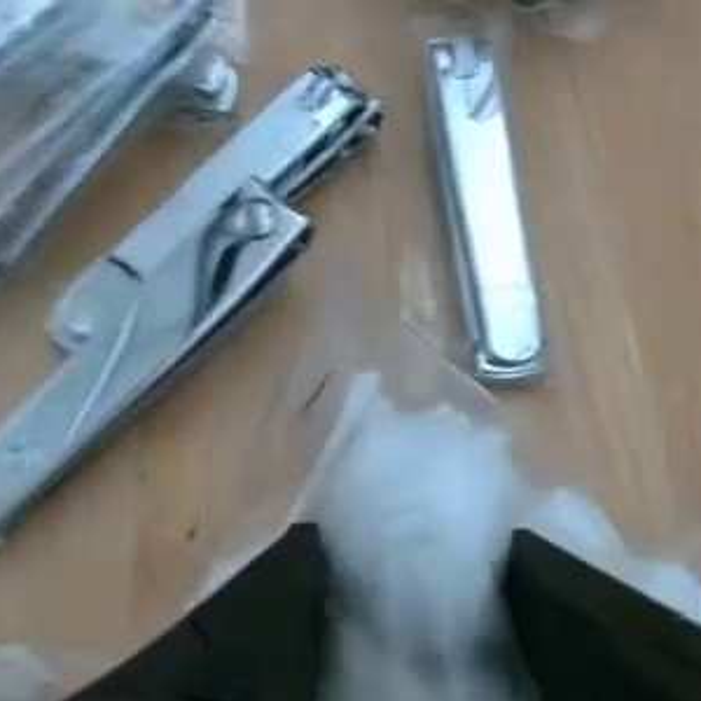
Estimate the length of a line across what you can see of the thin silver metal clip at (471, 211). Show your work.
Physical size: about 1.5 cm
Edge pixels: (444, 216), (520, 203)
Apparent size = sqrt((520 - 444)^2 + (216 - 203)^2) = 77 px
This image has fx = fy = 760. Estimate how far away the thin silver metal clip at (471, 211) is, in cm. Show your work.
Depth = focal length * physical size / apparent size = 760 * 1.5 / 77 = 14.8 cm
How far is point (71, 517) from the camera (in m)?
0.111
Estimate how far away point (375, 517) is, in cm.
11.3
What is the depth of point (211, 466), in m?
0.120
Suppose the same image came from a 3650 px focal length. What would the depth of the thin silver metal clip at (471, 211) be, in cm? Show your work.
Depth = focal length * physical size / apparent size = 3650 * 1.5 / 77 = 71.1 cm
